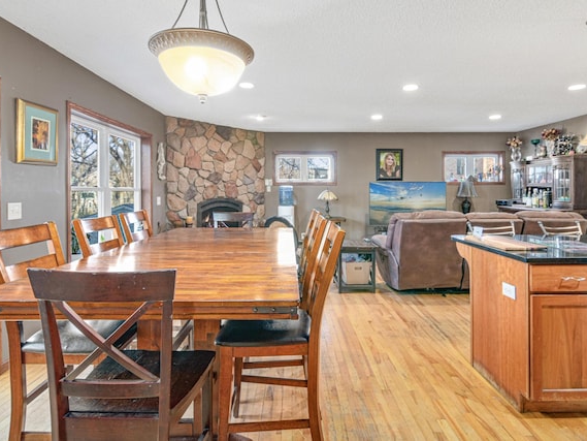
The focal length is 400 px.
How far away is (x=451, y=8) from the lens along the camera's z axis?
8.57 feet

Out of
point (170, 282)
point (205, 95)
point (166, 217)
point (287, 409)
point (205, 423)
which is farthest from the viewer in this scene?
point (166, 217)

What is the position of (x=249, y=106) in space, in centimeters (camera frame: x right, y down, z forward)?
(-61, -157, 557)

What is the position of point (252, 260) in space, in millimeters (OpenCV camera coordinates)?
(-201, 196, 1962)

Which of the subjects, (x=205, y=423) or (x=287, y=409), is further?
(x=287, y=409)

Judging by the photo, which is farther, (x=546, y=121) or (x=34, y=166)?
(x=546, y=121)

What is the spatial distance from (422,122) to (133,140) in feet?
15.1

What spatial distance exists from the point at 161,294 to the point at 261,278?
58cm

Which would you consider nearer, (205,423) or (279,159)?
(205,423)

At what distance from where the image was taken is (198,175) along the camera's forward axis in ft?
22.7

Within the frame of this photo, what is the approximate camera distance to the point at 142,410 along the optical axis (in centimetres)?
115

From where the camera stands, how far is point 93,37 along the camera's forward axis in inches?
122

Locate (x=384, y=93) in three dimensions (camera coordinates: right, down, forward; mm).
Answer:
(1087, -1520, 4843)

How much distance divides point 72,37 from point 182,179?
3.71m

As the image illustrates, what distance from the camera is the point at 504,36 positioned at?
307 cm

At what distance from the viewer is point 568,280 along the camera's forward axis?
2.07 metres

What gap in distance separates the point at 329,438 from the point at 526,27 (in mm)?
3007

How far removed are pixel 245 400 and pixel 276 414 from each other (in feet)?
0.82

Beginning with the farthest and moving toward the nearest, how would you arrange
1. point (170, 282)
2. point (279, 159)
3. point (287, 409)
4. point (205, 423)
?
point (279, 159)
point (287, 409)
point (205, 423)
point (170, 282)

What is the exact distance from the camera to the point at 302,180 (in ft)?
26.5

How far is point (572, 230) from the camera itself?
419 cm

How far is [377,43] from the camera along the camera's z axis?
323cm

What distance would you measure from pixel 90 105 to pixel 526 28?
12.6 ft
